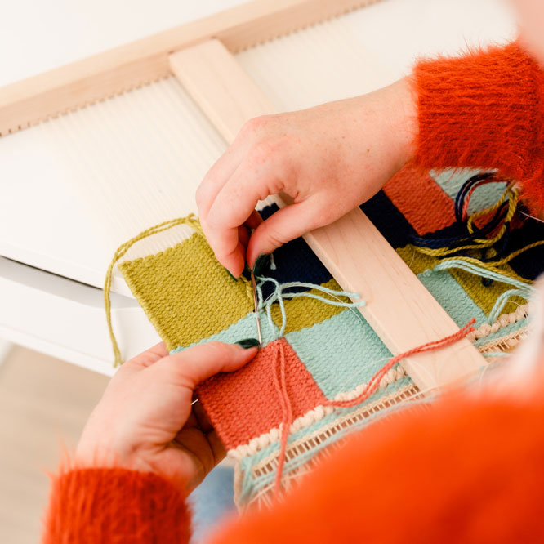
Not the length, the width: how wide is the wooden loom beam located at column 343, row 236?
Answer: 0.039 meters.
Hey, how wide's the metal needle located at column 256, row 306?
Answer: 0.002 meters.
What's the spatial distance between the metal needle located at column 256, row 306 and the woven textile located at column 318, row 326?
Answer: 0.042 meters.
